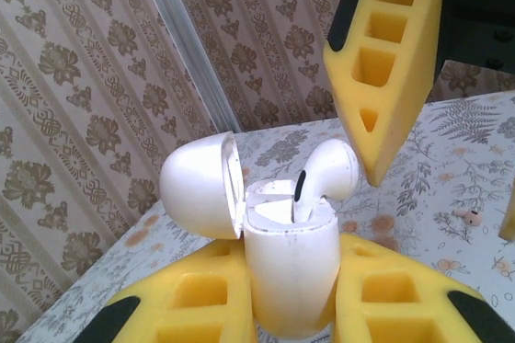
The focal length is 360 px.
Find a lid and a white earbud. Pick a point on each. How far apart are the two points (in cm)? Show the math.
Lid: pixel (200, 181), depth ≈ 7.0 cm
White earbud: pixel (329, 175), depth ≈ 8.4 cm
Gap across the image ≈ 2.7 cm
Depth gap = 8.4 - 7.0 = 1.4 cm
Total distance = sqrt(gap across the image^2 + depth gap^2) = sqrt(2.7^2 + 1.4^2) = 3.0 cm
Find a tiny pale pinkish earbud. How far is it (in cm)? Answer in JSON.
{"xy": [472, 216], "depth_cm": 35.7}
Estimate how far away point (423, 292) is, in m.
0.06
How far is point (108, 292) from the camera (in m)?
0.48
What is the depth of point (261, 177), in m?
0.62
